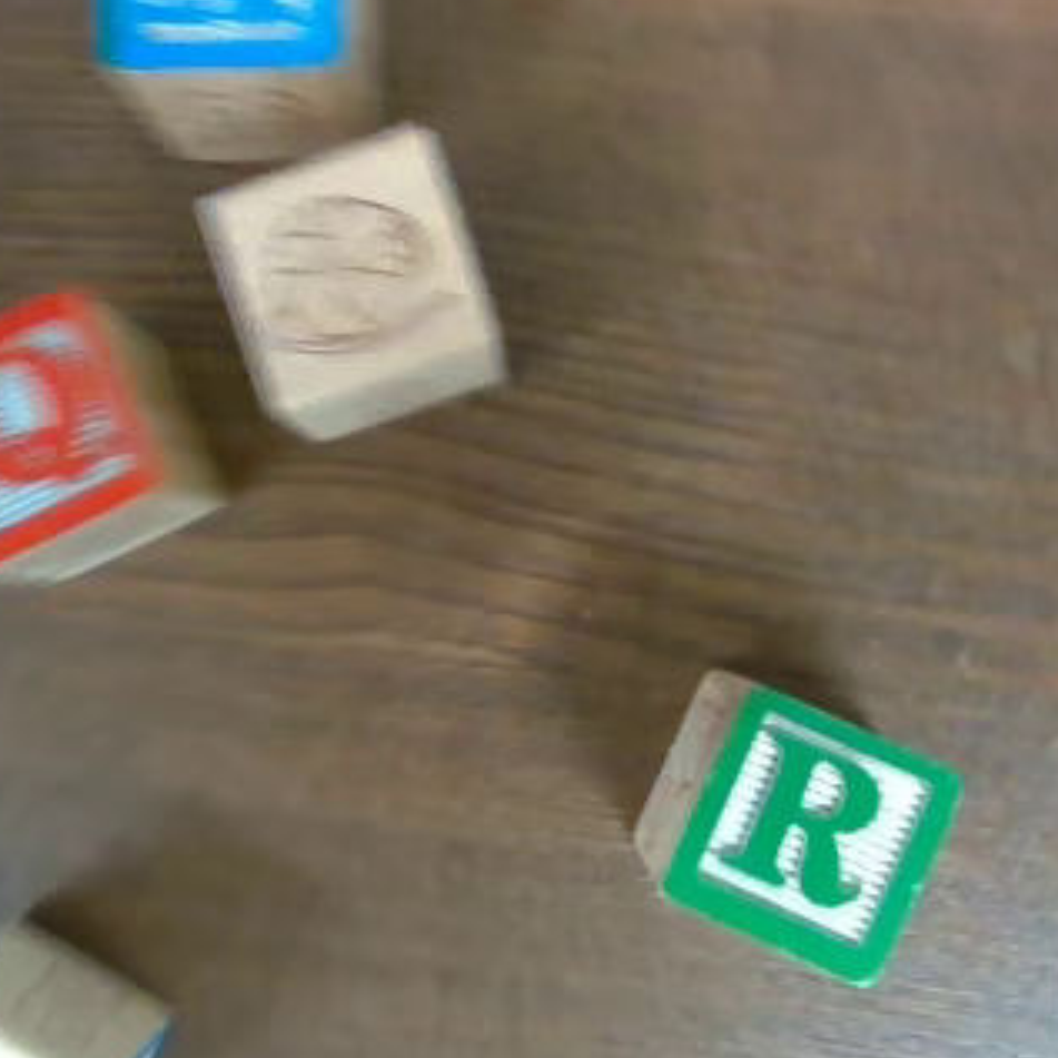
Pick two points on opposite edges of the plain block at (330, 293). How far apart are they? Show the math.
True size ≈ 3.3 cm
Opposite edges: (234, 325), (472, 248)
Size in pixels = sqrt((472 - 234)^2 + (325 - 248)^2) = 250 px
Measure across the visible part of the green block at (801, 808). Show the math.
True size ≈ 3.0 cm
Opposite edges: (745, 931), (841, 722)
Size in pixels = sqrt((841 - 745)^2 + (931 - 722)^2) = 230 px
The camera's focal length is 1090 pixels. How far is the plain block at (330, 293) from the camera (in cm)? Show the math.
Depth = focal length * true size / size in pixels = 1090 * 3.3 / 250 = 14.4 cm
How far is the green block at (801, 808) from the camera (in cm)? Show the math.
Depth = focal length * true size / size in pixels = 1090 * 3.0 / 230 = 14.2 cm
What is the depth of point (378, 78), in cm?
17.5
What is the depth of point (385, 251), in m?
0.14
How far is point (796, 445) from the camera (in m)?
0.17
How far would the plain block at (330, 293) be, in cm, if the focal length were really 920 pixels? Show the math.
Depth = focal length * true size / size in pixels = 920 * 3.3 / 250 = 12.1 cm
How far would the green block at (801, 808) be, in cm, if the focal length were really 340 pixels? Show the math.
Depth = focal length * true size / size in pixels = 340 * 3.0 / 230 = 4.4 cm
